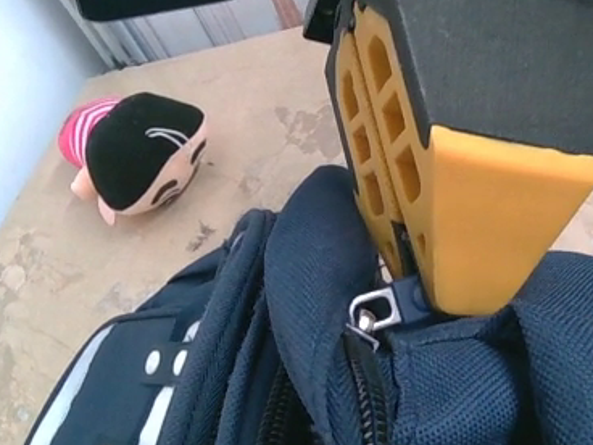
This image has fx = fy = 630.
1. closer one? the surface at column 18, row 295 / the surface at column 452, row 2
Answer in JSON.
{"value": "surface at column 452, row 2"}
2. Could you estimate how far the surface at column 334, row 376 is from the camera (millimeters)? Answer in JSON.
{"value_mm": 95}
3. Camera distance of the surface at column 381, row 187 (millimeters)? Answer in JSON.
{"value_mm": 126}
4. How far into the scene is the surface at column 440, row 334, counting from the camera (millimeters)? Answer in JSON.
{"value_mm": 111}
